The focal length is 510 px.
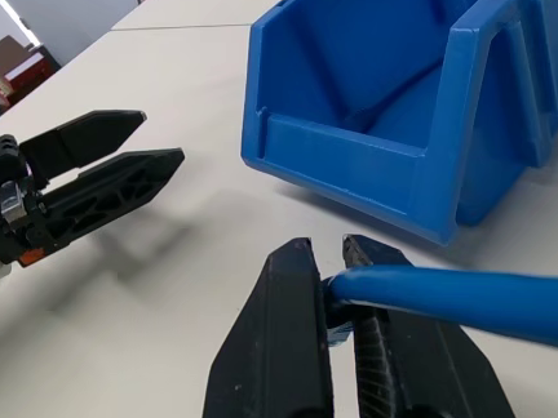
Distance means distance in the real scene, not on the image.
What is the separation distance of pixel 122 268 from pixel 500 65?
0.206m

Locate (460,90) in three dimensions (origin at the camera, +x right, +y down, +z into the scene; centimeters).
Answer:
(4.9, -3.2, 13.9)

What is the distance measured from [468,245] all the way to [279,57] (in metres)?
0.105

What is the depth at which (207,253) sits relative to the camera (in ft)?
0.822

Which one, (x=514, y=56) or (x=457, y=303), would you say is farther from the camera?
(x=514, y=56)

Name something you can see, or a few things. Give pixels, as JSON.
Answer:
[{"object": "cable", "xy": [516, 314]}]

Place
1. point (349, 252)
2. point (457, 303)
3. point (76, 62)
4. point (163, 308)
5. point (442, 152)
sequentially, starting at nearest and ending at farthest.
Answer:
point (457, 303) < point (349, 252) < point (442, 152) < point (163, 308) < point (76, 62)

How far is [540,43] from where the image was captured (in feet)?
0.517

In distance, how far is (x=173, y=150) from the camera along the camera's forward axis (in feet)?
0.830

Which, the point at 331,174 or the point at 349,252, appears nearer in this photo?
the point at 349,252

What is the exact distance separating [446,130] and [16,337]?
24.8 centimetres

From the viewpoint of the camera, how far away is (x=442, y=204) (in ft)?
0.477

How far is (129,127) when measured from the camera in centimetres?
31.1

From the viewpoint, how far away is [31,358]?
0.256 m

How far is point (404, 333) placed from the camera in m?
0.068

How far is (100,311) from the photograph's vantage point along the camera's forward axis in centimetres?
25.6

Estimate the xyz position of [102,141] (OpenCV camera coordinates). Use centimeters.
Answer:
(-10.6, -4.1, 30.7)

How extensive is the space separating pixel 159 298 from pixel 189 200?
6.8cm
